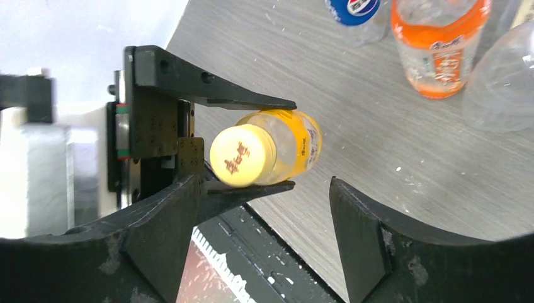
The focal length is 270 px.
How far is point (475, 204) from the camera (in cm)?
31.0
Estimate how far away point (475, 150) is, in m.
0.316
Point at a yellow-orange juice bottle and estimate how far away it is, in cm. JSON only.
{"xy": [264, 151], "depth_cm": 12.8}
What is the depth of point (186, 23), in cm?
63.0
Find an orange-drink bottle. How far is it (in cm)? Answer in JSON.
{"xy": [436, 25], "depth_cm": 19.6}
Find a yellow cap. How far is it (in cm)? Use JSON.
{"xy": [244, 148], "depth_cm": 13.1}
